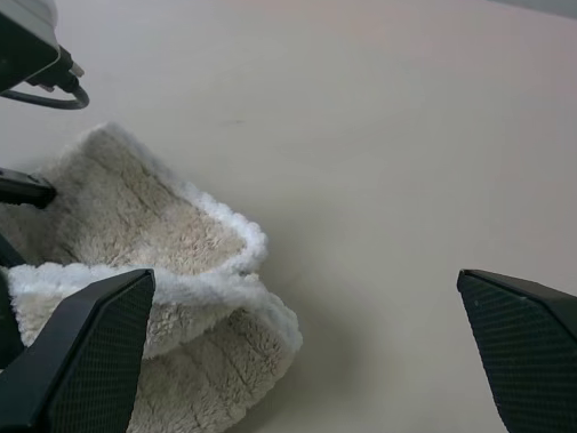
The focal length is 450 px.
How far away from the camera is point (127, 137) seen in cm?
20.9

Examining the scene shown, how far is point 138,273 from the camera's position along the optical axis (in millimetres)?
95

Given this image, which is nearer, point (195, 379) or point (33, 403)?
point (33, 403)

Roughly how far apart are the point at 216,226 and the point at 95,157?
2.87 inches

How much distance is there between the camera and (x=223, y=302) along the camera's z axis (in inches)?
5.38

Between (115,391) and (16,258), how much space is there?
0.090m

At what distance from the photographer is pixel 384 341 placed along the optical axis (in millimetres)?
204

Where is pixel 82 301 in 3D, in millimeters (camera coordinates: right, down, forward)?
(-35, 15, 74)

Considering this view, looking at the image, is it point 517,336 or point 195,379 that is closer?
point 517,336

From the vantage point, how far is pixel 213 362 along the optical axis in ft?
0.541

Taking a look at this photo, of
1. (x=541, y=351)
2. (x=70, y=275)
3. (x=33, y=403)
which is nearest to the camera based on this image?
(x=33, y=403)

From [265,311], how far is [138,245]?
7.3 centimetres

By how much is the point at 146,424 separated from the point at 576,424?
0.134 metres

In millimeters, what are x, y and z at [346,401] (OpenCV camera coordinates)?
(23, 75, 180)

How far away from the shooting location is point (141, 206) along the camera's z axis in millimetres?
202

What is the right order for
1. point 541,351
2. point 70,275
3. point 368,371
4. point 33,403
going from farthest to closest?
point 368,371
point 70,275
point 541,351
point 33,403

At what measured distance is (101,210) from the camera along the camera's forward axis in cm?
20.3

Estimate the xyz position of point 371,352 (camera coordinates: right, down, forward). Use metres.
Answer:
(0.037, 0.060, 0.199)

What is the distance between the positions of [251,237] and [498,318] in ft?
0.318

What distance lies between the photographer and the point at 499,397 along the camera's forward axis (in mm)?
88

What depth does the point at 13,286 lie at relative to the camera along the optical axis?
12.4 centimetres

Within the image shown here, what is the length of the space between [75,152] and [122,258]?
0.191ft

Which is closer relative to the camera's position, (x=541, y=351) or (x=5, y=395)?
(x=5, y=395)
